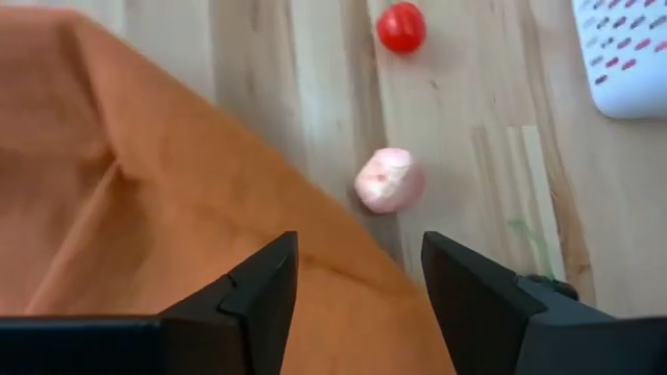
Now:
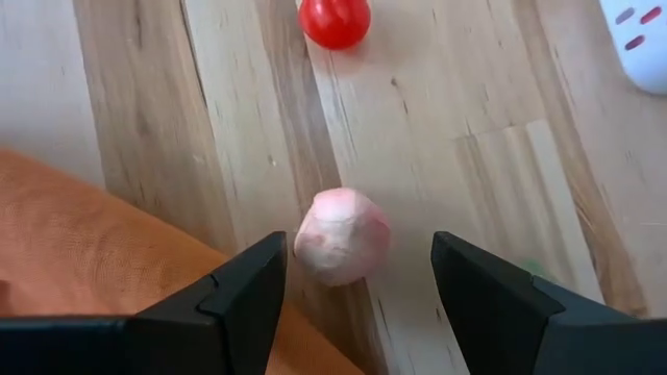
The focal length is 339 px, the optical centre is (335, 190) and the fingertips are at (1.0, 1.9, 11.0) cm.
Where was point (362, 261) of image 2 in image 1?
[405, 196]
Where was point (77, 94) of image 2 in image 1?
[202, 52]
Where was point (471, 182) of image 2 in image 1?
[479, 160]
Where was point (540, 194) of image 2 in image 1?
[526, 176]
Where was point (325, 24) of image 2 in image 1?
[395, 35]
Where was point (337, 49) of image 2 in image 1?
[398, 54]
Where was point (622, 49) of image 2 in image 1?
[593, 84]
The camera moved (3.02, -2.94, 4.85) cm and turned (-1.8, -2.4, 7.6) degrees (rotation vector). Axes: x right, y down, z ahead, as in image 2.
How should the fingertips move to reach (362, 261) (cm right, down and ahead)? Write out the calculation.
In image 1: (405, 196)
Lens distortion: small
Without the rotation = (405, 196) rotated by (1.8, 2.4, -7.6) degrees = (419, 175)
Shift in y = 175 - 261 = -86 px
Pixels from centre = 175 - 190 = -15 px
Depth = (focal length · move down - pixels from centre · move ahead) / shift = (339 · (-2.94) - (-15) · 4.85) / (-86) = (-996.66 - (-72.75)) / (-86) = -923.91 / (-86) = 10.7 cm
Right of the camera = (x - centre x) · depth / focal length = (362 - 335) · 10.7 / 339 = 0.9 cm
Down from the camera = (y - centre y) · depth / focal length = (261 - 190) · 10.7 / 339 = 2.2 cm
Offset = (right, down, depth) - fingertips = (0.9, 2.2, 10.7) - (1.0, 1.9, 11.0) = (-0.1, 0.3, -0.3) cm
Would the fingertips close on that exact spot? yes
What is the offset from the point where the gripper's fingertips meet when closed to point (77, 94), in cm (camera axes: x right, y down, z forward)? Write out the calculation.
In image 1: (202, 52)
Lens distortion: small
Without the rotation = (202, 52) rotated by (1.8, 2.4, -7.6) degrees = (199, 60)
Shift in x = 199 - 77 = 122 px
Pixels from centre = 199 - 335 = -136 px
Depth = (focal length · move right - pixels from centre · move ahead) / shift = (339 · 3.02 - (-136) · 4.85) / 122 = (1023.78 - (-659.6)) / 122 = 1683.38 / 122 = 13.8 cm
Right of the camera ≈ -10.7 cm
Down from the camera ≈ -4.0 cm
Offset = (right, down, depth) - fingertips = (-10.7, -4.0, 13.8) - (1.0, 1.9, 11.0) = (-11.7, -5.9, 2.8) cm
Would the fingertips close on that exact spot? no
